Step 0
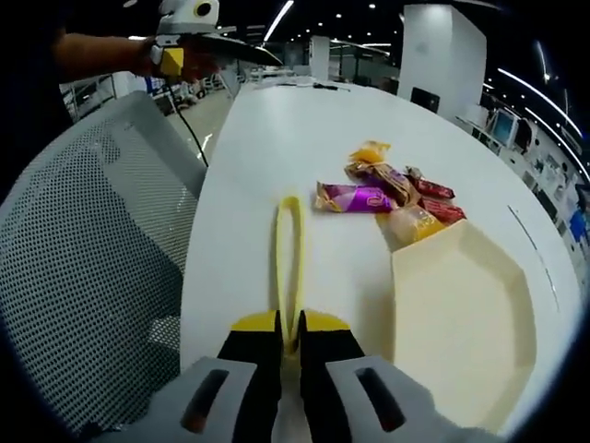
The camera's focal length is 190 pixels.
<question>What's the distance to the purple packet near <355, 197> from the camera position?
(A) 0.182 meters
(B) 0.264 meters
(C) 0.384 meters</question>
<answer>A</answer>
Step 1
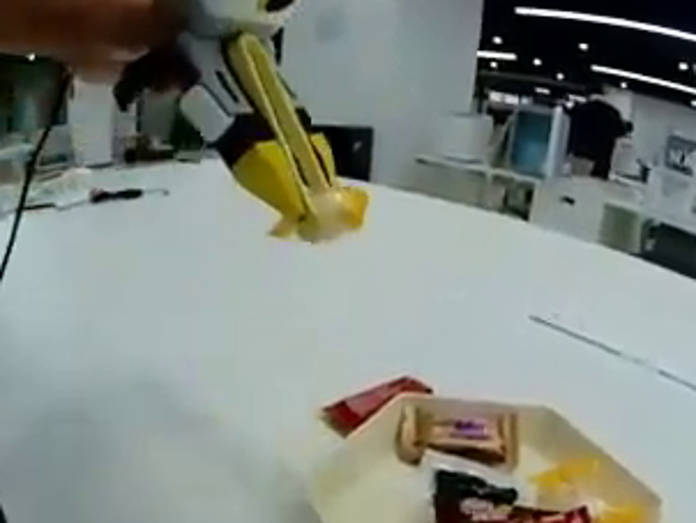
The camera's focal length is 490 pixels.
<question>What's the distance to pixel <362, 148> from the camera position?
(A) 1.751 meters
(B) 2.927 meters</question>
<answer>B</answer>
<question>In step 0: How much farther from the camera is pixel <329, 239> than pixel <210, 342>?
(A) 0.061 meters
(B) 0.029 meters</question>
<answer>A</answer>
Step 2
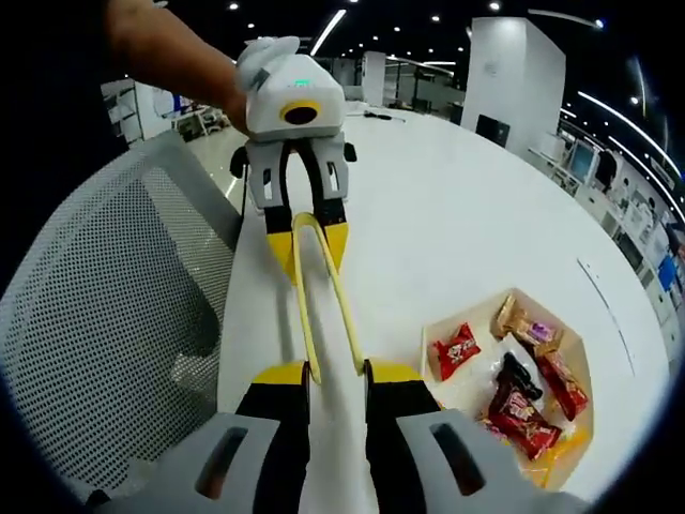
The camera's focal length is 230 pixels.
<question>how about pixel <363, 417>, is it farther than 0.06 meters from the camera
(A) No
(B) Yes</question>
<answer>B</answer>
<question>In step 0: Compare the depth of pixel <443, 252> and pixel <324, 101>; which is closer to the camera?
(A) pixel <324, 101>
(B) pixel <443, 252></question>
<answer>B</answer>
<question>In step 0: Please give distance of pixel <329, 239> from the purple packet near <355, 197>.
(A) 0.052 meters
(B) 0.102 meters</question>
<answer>A</answer>
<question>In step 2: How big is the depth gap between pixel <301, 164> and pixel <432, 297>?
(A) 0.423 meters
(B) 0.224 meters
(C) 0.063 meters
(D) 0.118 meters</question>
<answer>B</answer>
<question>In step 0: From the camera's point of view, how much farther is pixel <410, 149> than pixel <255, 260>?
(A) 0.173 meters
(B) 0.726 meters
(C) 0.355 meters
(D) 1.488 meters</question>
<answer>A</answer>
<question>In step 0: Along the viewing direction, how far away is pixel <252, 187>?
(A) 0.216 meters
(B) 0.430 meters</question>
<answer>A</answer>
